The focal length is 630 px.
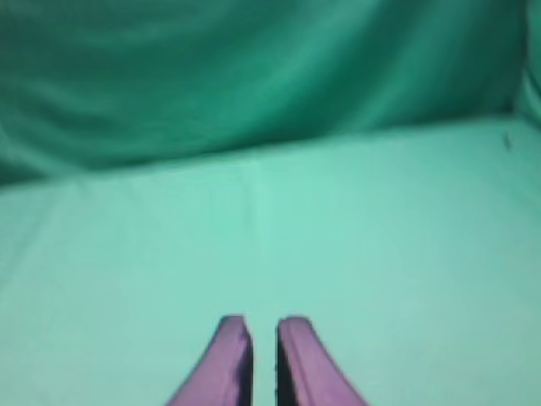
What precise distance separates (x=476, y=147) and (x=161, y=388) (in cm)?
41.7

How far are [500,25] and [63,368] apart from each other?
559mm

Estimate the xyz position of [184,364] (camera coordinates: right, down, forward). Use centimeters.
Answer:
(-6.2, 11.6, 46.0)

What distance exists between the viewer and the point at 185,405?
0.09 meters

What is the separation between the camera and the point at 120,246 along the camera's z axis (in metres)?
0.61

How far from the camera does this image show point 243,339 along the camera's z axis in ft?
0.34

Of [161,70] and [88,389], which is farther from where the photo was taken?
[161,70]

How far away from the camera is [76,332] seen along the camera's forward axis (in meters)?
0.51

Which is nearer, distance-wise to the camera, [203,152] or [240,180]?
[240,180]

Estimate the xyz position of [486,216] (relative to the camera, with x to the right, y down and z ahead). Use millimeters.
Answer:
(190, 12, 561)

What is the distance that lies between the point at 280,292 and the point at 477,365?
0.526ft

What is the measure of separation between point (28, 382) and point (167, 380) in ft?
0.35

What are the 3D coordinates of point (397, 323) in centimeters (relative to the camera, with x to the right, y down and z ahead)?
(9.2, 8.7, 46.4)

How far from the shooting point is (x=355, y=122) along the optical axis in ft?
2.48

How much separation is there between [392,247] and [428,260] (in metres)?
0.03

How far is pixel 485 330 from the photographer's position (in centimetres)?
44.5

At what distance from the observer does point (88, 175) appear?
77.0cm

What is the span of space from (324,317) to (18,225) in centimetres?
37.3

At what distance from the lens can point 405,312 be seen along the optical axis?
1.549ft

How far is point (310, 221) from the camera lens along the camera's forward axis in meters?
0.60

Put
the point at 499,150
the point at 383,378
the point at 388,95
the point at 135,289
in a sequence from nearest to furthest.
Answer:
the point at 383,378 → the point at 135,289 → the point at 499,150 → the point at 388,95

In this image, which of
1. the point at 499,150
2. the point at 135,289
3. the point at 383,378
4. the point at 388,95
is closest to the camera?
the point at 383,378

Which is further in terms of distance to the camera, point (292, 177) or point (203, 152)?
point (203, 152)
